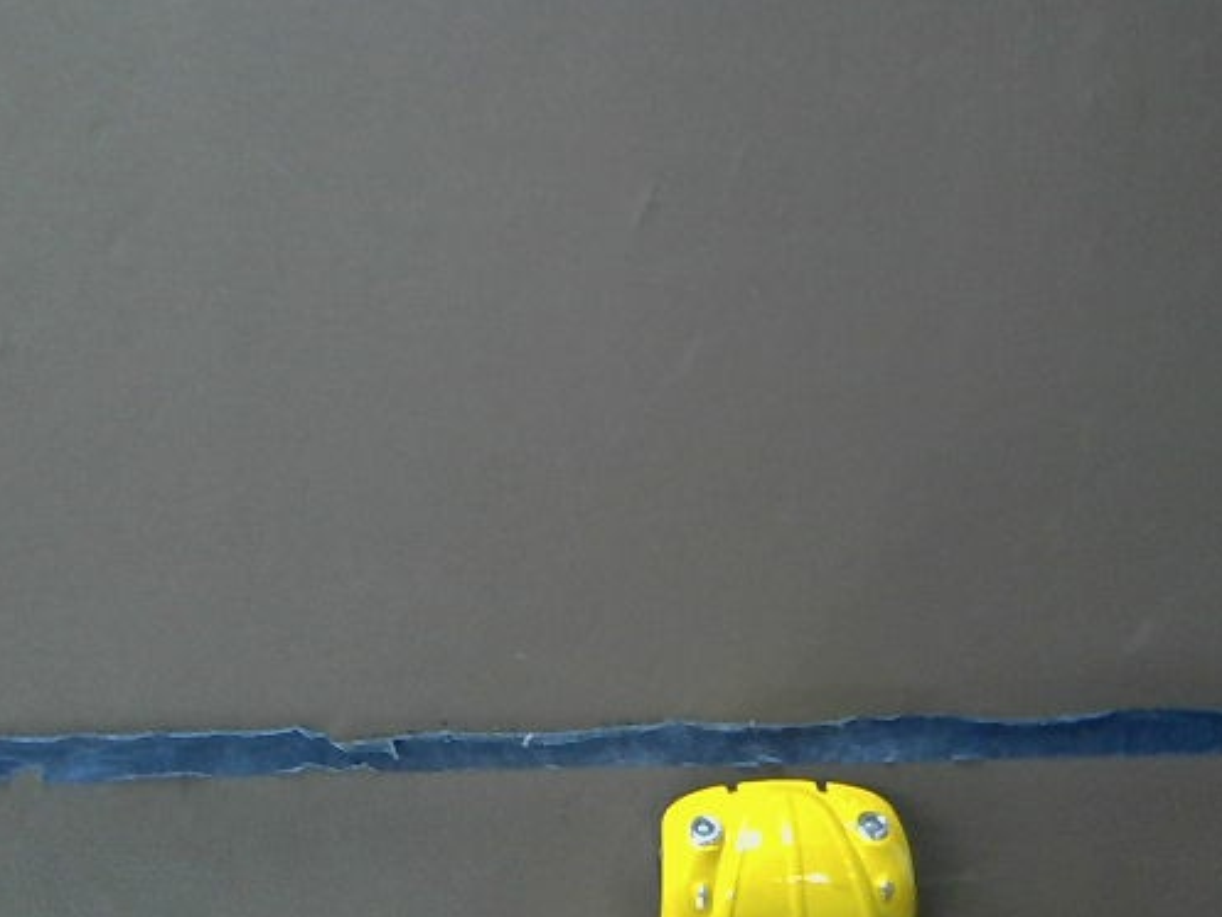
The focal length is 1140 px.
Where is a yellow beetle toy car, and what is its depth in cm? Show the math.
Position in the image: (778, 866)
Edge pixels: (662, 869), (910, 869)
Size in pixels = 910 − 662 = 248 px
Real size ≈ 4.5 cm
Distance from the camera = focal length × real size ÷ size in pixels = 1140 × 4.5 ÷ 248 = 20.7 cm
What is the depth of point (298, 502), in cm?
22.1
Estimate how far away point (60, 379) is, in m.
0.22
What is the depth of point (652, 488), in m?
0.23
